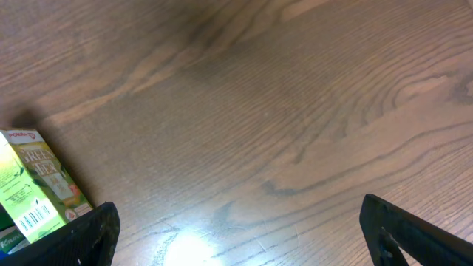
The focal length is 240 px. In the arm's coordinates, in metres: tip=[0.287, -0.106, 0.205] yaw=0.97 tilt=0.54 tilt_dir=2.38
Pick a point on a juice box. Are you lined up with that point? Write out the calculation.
Juice box: pixel (43, 200)
Going straight down, the gripper lands at: (218, 176)
Gap right in the image: about -0.175 m
Gap up in the image: about -0.021 m
Image right, in the arm's axes = (cos(yaw), sin(yaw)) = (cos(0.97), sin(0.97)) = (0.565, 0.825)
Image up, in the arm's axes = (-sin(yaw), cos(yaw)) = (-0.825, 0.565)
Move = gap right * image right + gap up * image up = -0.175 * (0.565, 0.825) + (-0.021) * (-0.825, 0.565) = (-0.082, -0.156) m
Target = tip + move = (0.287, -0.106) + (-0.082, -0.156) = (0.205, -0.262) m
Length of the move = sqrt((-0.082)^2 + (-0.156)^2) = 0.176 m
Lined up (within 0.02 m)? 0.176 >= 0.02, so no
